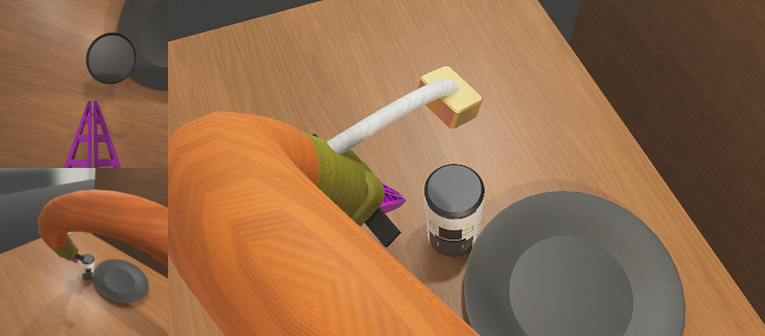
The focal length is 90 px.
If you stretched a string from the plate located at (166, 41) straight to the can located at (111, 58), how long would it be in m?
0.190
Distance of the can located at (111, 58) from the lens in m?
0.116
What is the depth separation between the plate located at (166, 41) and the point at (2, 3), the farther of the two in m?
0.037
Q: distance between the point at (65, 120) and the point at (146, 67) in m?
0.274
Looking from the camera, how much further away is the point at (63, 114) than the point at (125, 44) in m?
0.185
